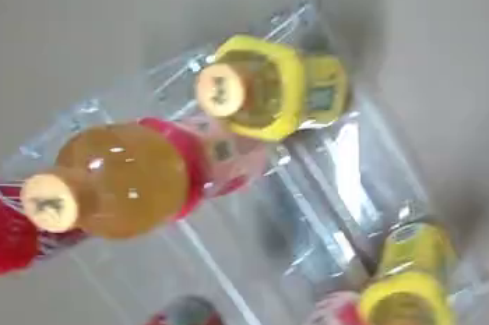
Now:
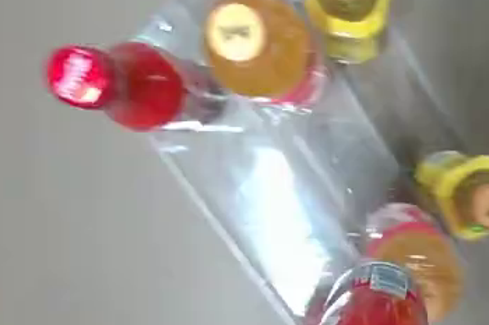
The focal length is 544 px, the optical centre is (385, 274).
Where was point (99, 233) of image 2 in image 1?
[79, 280]
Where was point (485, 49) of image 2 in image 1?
[467, 112]
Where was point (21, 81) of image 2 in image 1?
[2, 134]
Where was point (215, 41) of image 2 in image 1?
[28, 212]
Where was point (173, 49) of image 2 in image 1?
hidden
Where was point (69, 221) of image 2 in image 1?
[52, 266]
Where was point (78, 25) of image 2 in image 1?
[50, 81]
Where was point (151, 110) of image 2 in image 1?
out of view
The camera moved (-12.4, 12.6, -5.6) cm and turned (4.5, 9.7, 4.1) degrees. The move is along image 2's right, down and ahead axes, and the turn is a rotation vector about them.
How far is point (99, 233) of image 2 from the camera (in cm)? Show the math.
Same point in image 1: (79, 280)
Lens distortion: small
With the camera's turn undone = (79, 280) rotated by (-4.5, -9.7, -4.1) degrees = (-56, 355)
Parallax in x = -56 - 99 = -155 px
Pixels from centre = -56 - 385 = -441 px
Depth = (focal length * move right - pixels from centre * move ahead) / parallax = (544 * (-12.4) - (-441) * (-5.6)) / (-155) = (-6745.6 - 2469.6) / (-155) = -9215.2 / (-155) = 59.5 cm
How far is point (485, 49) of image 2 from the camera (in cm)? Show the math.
Same point in image 1: (467, 112)
Lens distortion: small
With the camera's turn undone = (467, 112) rotated by (-4.5, -9.7, -4.1) degrees = (364, 157)
Parallax in x = 364 - 485 = -121 px
Pixels from centre = 364 - 385 = -21 px
Depth = (focal length * move right - pixels from centre * move ahead) / parallax = (544 * (-12.4) - (-21) * (-5.6)) / (-121) = (-6745.6 - 117.6) / (-121) = -6863.2 / (-121) = 56.7 cm
